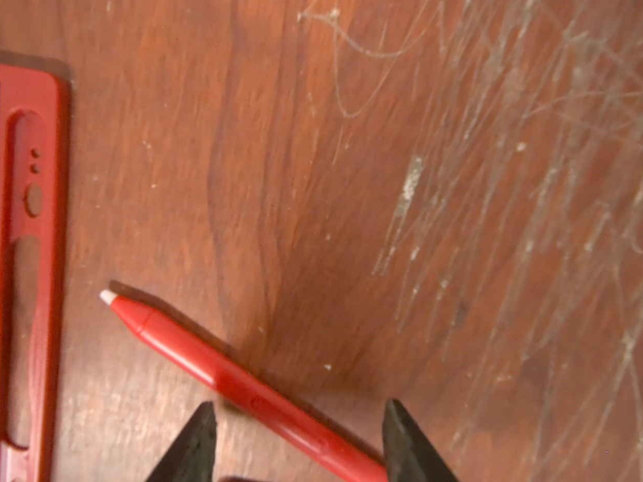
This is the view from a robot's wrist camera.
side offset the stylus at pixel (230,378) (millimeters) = left 22
